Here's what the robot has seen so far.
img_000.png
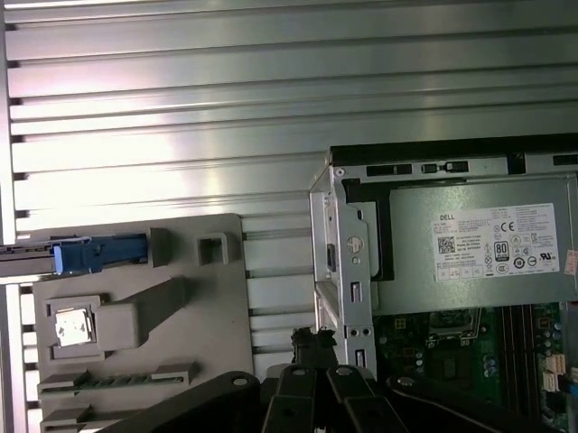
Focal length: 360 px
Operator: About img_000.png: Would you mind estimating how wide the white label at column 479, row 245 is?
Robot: about 4.2 cm
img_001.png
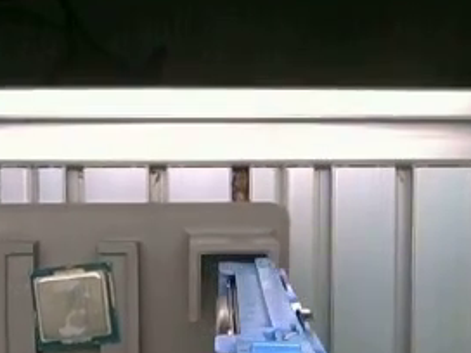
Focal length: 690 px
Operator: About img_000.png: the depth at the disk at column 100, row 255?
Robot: about 24.7 cm
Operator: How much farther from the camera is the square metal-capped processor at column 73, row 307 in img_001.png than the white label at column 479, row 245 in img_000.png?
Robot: 9.3 cm
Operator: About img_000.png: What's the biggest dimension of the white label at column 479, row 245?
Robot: about 7.6 cm
